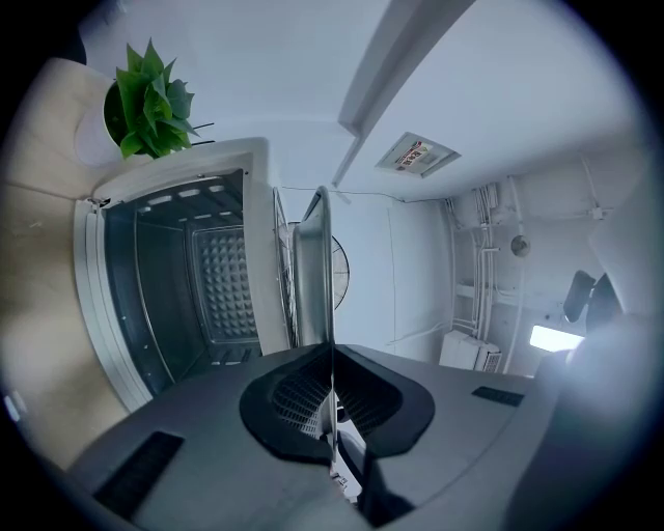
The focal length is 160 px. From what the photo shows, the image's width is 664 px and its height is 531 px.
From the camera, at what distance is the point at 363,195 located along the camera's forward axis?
164.3 centimetres

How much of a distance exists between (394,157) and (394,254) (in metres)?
1.074

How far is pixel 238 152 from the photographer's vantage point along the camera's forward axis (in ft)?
0.359

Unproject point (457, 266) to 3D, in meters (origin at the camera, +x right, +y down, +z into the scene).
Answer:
(1.773, 0.032, 1.897)

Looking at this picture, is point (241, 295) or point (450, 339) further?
point (450, 339)

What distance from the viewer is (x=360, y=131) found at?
85.4 centimetres

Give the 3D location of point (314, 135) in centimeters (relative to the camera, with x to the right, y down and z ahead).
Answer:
(-11.7, -82.9, 83.6)

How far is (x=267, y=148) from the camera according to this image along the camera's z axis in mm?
115

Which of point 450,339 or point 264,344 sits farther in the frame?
point 450,339

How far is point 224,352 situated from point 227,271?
0.675 ft

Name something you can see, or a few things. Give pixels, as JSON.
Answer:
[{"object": "wire rack", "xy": [282, 254]}]

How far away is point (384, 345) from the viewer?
1.765 m

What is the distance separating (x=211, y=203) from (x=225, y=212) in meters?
0.053

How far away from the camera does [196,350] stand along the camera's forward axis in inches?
10.66

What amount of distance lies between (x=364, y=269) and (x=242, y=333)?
1.462 m

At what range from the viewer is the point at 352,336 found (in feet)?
5.447

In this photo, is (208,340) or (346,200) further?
(346,200)

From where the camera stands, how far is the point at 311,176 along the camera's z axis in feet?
4.429
